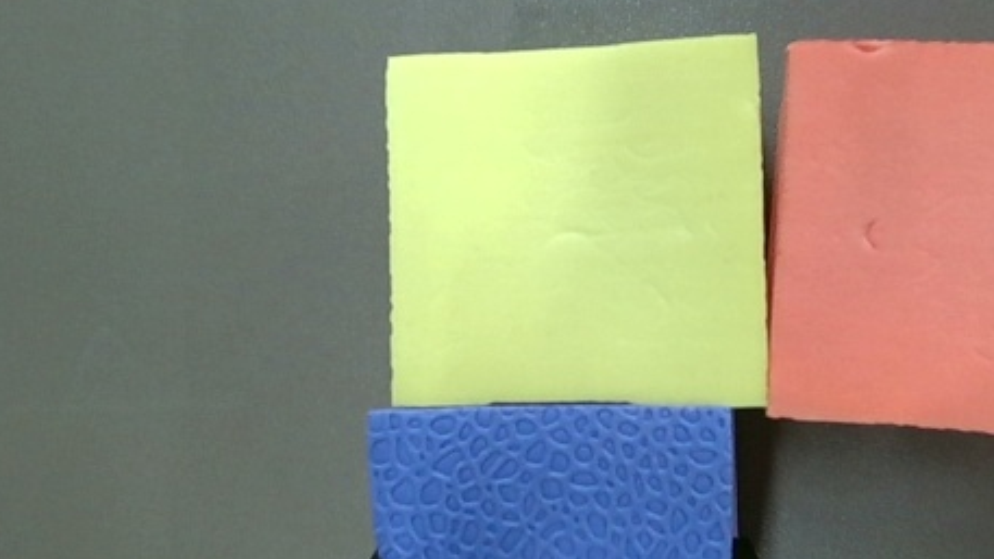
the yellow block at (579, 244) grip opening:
0.061m.
